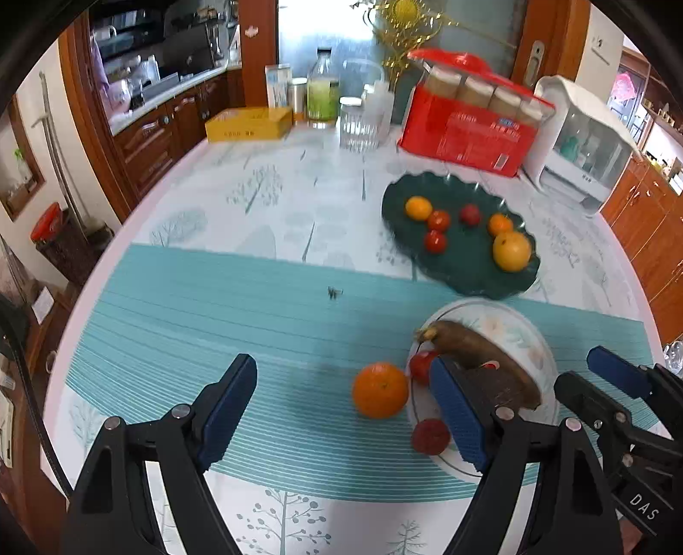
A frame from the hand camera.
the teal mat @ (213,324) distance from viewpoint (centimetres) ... 24.3
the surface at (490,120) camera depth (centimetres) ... 37.7
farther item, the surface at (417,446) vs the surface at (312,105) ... surface at (312,105)
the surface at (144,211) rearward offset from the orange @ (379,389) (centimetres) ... 16.3
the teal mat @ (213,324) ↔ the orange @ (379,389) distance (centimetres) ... 17.3
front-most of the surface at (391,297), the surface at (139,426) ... surface at (139,426)
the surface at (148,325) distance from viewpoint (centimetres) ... 23.4
